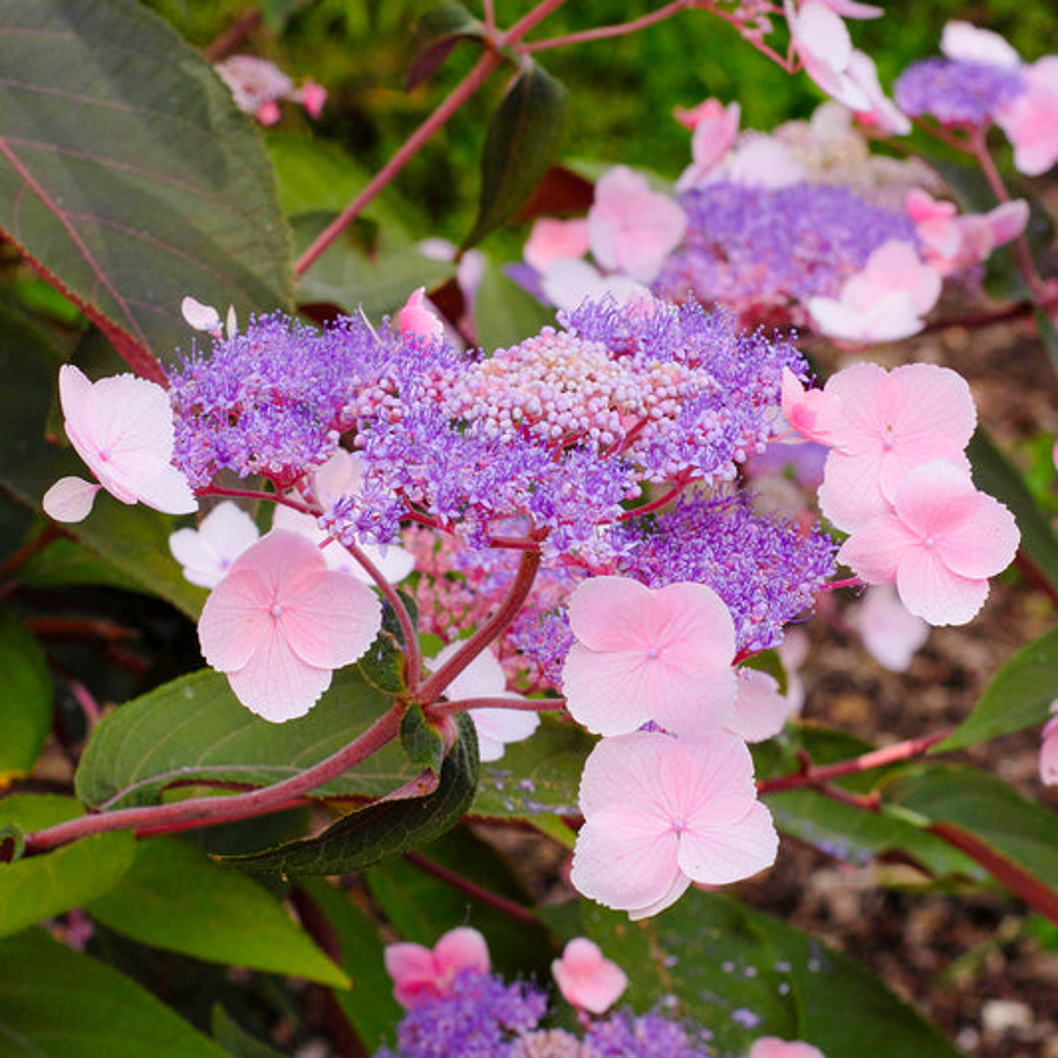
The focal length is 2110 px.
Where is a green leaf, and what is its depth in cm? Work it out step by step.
Pixel: (229, 741)
Opposite edges: (86, 749), (399, 749)
Size in the image = 399 - 86 = 313 px
True size ≈ 6.0 cm
Depth = focal length · true size / size in the image = 2110 · 6.0 / 313 = 40.4 cm
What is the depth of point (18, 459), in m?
0.464
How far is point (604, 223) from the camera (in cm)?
50.8
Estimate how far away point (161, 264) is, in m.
0.416
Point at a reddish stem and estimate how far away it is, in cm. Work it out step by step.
Pixel: (225, 804)
Opposite edges: (26, 848), (396, 733)
Size in the image = √((396 - 26)² + (848 - 733)²) = 387 px
True size ≈ 6.6 cm
Depth = focal length · true size / size in the image = 2110 · 6.6 / 387 = 36.0 cm
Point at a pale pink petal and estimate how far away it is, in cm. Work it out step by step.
Pixel: (729, 848)
Opposite edges: (679, 866), (775, 832)
Size in the image = √((775 - 679)² + (866 - 832)²) = 102 px
True size ≈ 1.5 cm
Depth = focal length · true size / size in the image = 2110 · 1.5 / 102 = 31.0 cm
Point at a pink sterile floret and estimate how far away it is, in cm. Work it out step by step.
Pixel: (667, 820)
Opposite edges: (574, 854), (755, 787)
Size in the image = √((755 - 574)² + (854 - 787)²) = 193 px
True size ≈ 2.9 cm
Depth = focal length · true size / size in the image = 2110 · 2.9 / 193 = 31.7 cm
